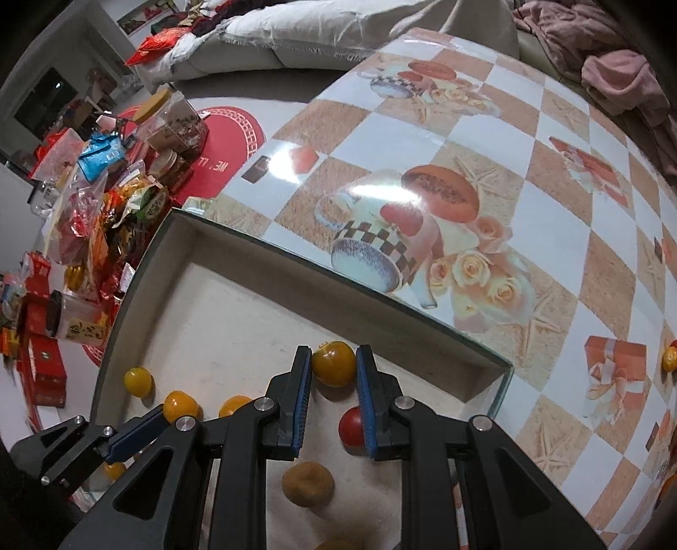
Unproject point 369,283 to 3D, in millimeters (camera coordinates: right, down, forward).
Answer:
(20, -3, 141)

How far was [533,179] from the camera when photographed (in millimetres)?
135

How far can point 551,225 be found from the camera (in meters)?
0.125

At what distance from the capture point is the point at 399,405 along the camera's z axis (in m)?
0.076

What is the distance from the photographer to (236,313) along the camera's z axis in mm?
149

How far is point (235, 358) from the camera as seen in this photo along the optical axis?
0.141 m

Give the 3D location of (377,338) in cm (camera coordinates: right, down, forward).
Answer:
(2.3, 2.5, 13.0)

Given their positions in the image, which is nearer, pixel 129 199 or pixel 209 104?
pixel 129 199

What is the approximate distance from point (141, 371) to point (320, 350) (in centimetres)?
13.2

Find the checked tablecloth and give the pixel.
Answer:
(563, 262)

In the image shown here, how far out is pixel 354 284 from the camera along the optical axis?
0.109 m

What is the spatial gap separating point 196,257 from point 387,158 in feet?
0.496

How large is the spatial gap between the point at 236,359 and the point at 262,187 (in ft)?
0.397

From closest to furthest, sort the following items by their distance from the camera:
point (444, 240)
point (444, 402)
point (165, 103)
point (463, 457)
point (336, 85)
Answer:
point (463, 457), point (444, 402), point (444, 240), point (336, 85), point (165, 103)

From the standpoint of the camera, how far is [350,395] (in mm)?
124

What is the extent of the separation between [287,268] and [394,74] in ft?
0.754

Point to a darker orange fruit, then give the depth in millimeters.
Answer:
[333, 363], 112 millimeters

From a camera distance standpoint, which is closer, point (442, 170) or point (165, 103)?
point (442, 170)

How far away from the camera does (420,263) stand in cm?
13.8
